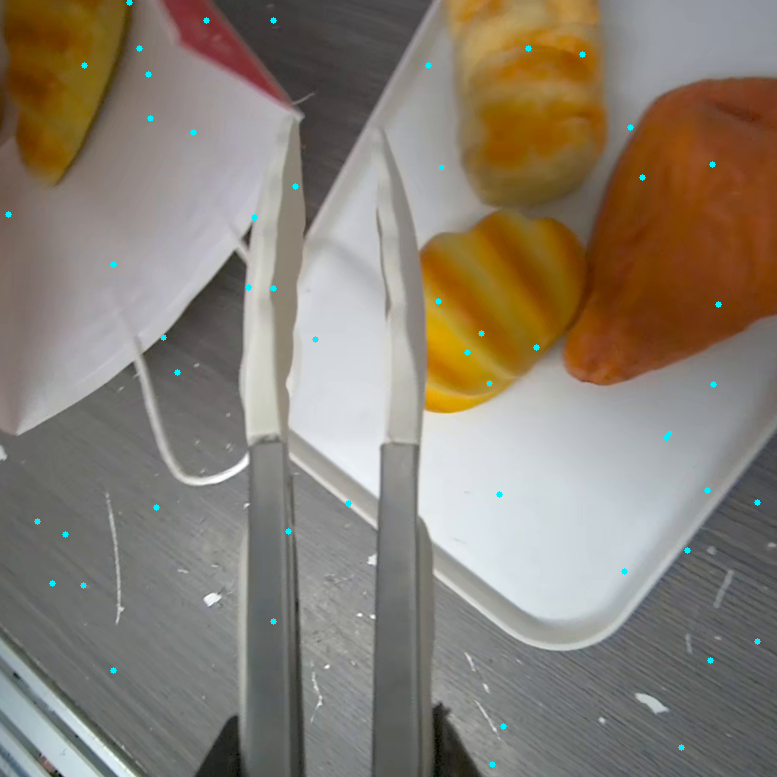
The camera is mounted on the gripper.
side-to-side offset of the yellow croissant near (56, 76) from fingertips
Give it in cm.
Left by 14.6 centimetres
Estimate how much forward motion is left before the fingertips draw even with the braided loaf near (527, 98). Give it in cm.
Approx. 17.3 centimetres
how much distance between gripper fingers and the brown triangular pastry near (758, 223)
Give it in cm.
Approx. 20.8 centimetres
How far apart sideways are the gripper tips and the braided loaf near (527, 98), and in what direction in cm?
Right by 7.7 centimetres
